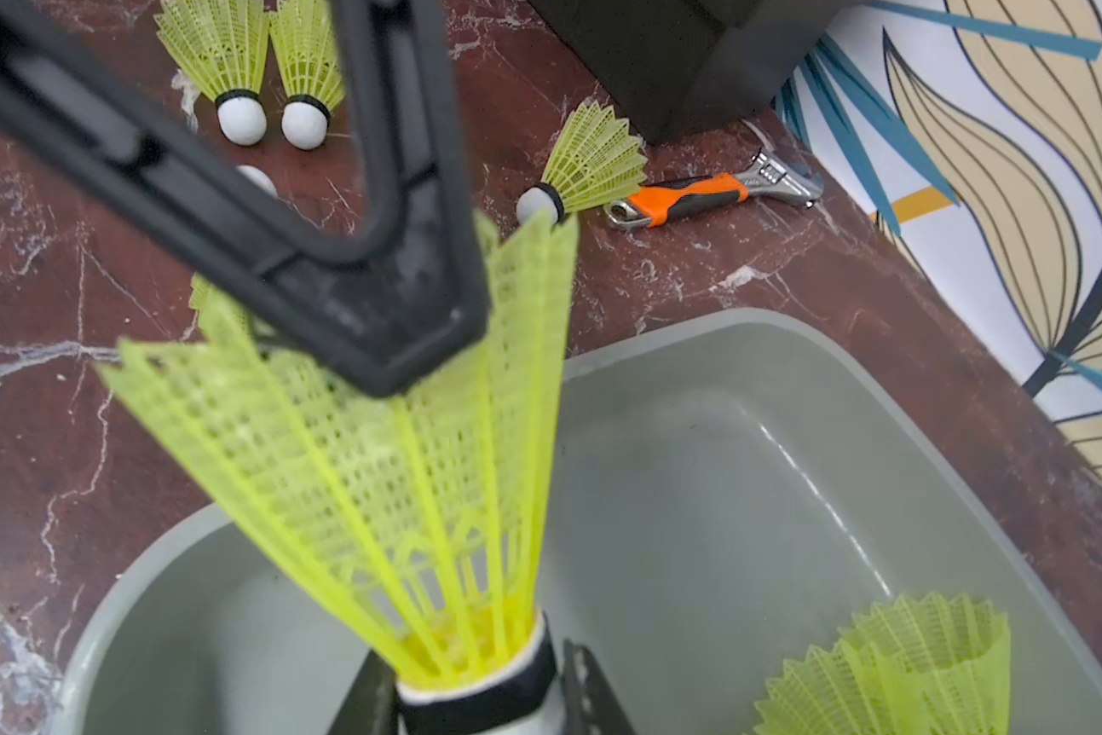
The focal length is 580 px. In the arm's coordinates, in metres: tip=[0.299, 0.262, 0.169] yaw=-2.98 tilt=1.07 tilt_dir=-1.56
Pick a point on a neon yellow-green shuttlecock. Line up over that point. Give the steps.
Neon yellow-green shuttlecock: at (407, 490)
Where the gripper would land: (480, 675)
Gap right in the image ≈ -0.020 m
Gap up in the image ≈ 0.016 m
Image right, in the arm's axes = (cos(yaw), sin(yaw)) = (cos(-2.98), sin(-2.98)) = (-0.987, -0.161)
Image up, in the arm's axes = (-sin(yaw), cos(yaw)) = (0.161, -0.987)
Move = gap right * image right + gap up * image up = -0.020 * (-0.987, -0.161) + 0.016 * (0.161, -0.987) = (0.022, -0.013) m
Goal = tip + move = (0.299, 0.262) + (0.022, -0.013) = (0.321, 0.249) m
Length of the move = sqrt(0.022^2 + (-0.013)^2) = 0.026 m
Lined up to begin with (within 0.02 m)? 0.026 >= 0.02, so no
